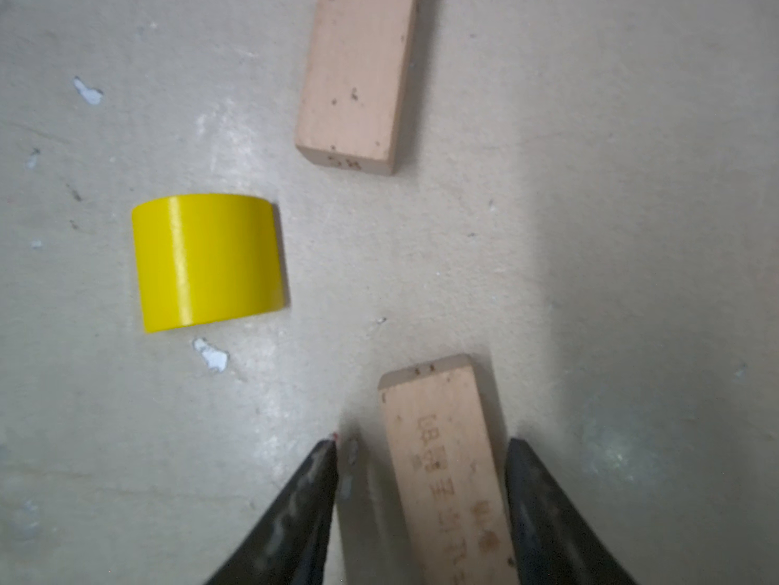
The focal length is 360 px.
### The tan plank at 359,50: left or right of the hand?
Left.

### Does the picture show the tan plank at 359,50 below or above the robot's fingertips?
Above.

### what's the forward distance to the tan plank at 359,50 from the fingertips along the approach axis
4.2 centimetres.

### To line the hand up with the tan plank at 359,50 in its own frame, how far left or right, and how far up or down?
Left by 1.4 centimetres, up by 9.2 centimetres.

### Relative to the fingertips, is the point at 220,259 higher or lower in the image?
Higher.

